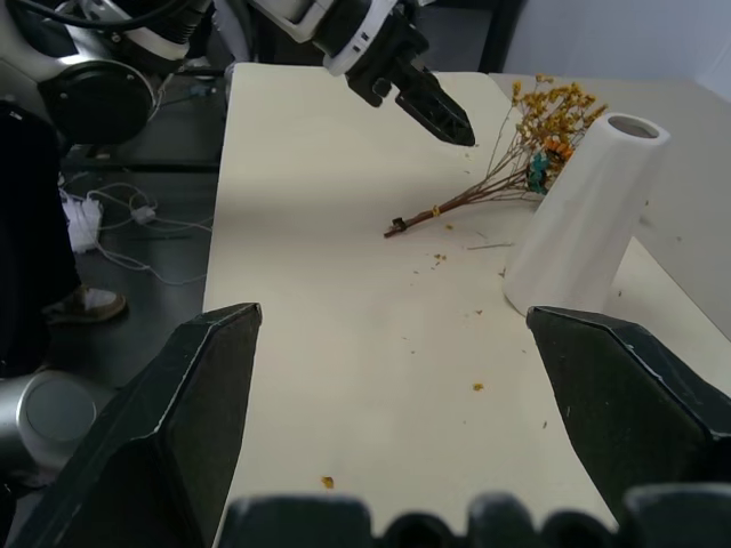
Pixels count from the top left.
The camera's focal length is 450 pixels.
(1) Tell me which of pixel (464, 268) and pixel (93, 303) is more distant from the lens.
Solution: pixel (93, 303)
(2) Note to self: check how much farther pixel (362, 264) is from the camera than pixel (414, 434). I need it in centimeters. Round it. Number only.
Solution: 10
(3) What's the camera's distance to pixel (131, 41)? I need it in centimeters. Round it. Number only.
Solution: 29
(4) Which is the far one, pixel (312, 478) or pixel (490, 419)?
Solution: pixel (490, 419)
(5) need distance pixel (362, 264) to pixel (131, 41)
I need it in centimeters. Round it. Number only.
Solution: 22
(6) Any idea how far pixel (93, 303) is from pixel (464, 268)? I need it in centimeters. Round it. Number only.
Solution: 115
(7) Any idea how far pixel (312, 478) is from pixel (414, 434)? I need it in centimeters. Round it. Number only.
Solution: 7
